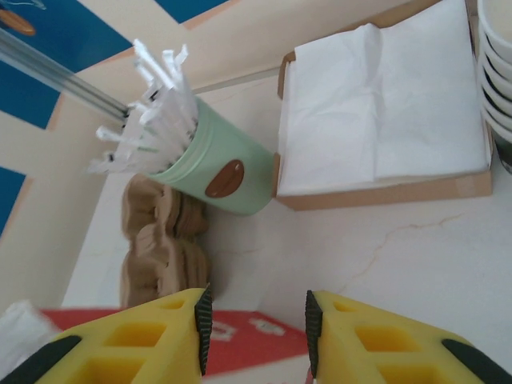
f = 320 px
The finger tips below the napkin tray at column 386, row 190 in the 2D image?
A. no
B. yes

B

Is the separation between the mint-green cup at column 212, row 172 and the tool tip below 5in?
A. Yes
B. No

B

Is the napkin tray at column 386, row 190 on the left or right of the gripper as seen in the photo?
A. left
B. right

B

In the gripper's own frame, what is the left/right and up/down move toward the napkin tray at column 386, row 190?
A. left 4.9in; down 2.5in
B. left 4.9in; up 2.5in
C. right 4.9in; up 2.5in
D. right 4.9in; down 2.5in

D

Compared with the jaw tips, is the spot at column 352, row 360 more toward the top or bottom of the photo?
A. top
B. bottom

B

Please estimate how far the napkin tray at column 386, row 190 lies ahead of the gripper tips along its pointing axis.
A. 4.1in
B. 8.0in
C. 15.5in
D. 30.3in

B

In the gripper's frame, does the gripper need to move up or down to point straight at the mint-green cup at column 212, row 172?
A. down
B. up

A

